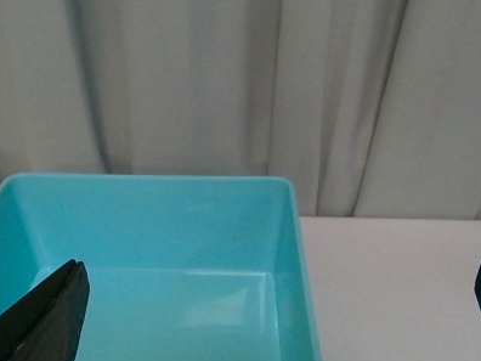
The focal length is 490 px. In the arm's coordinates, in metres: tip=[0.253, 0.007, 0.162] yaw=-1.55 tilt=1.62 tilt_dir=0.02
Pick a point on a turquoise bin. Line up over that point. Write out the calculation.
Turquoise bin: at (199, 350)
Where the gripper would land: below the image
Offset right in the image ≈ -0.027 m
Offset up in the image ≈ 0.190 m
Image right, in the arm's axes = (cos(yaw), sin(yaw)) = (cos(-1.55), sin(-1.55)) = (0.021, -1.000)
Image up, in the arm's axes = (-sin(yaw), cos(yaw)) = (1.000, 0.021)
Move = offset right * image right + offset up * image up = -0.027 * (0.021, -1.000) + 0.190 * (1.000, 0.021) = (0.189, 0.031) m
Goal = tip + move = (0.253, 0.007) + (0.189, 0.031) = (0.442, 0.038) m
Distance to move = sqrt(0.189^2 + 0.031^2) = 0.192 m
Lined up already (within 0.02 m)? 0.192 >= 0.02, so no
